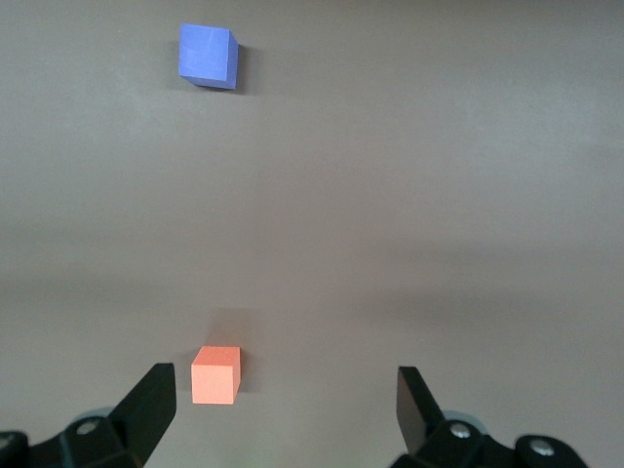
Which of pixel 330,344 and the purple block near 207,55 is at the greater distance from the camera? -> Pixel 330,344
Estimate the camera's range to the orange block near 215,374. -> Approximately 21.5 in
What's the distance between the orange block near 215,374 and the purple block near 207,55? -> Approximately 17.0 in
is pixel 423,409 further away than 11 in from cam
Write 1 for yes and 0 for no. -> 0
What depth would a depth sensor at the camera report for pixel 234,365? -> Approximately 22.1 in
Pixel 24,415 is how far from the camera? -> Approximately 24.2 in
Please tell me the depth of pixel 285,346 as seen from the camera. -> Approximately 23.7 in
